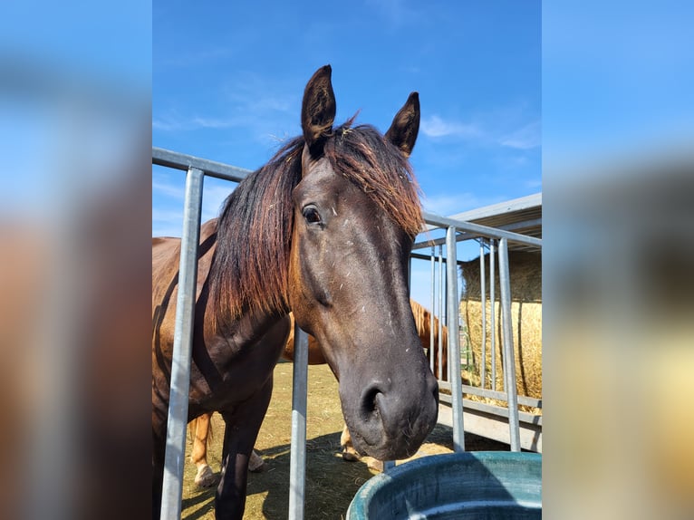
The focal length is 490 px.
Tell me how wide the horizontal metal rail at pixel x=480, y=230 is. Use cm.
Answer:
5cm
Could you figure out which of the horizontal metal rail at pixel x=480, y=230 and the hay bale at pixel x=518, y=316 is farther away?
Answer:
the hay bale
Estimate the distance from the camera to the vertical metal post at pixel x=455, y=341. Use cm.
Answer:
202cm
